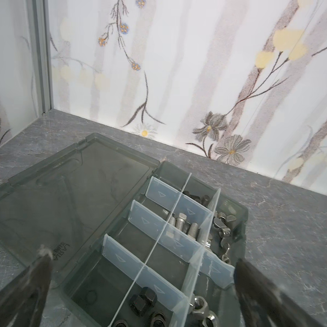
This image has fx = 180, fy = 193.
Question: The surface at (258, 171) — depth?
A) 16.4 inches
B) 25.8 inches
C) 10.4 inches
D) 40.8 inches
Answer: B

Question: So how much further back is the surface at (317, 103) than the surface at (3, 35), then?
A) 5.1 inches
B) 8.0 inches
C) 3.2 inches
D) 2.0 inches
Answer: B

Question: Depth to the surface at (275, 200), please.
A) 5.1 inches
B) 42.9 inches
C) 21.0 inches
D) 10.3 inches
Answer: C

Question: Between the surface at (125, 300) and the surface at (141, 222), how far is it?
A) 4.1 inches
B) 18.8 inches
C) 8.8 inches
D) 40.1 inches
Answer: A

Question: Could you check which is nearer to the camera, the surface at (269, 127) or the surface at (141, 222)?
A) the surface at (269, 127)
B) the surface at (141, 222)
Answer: B

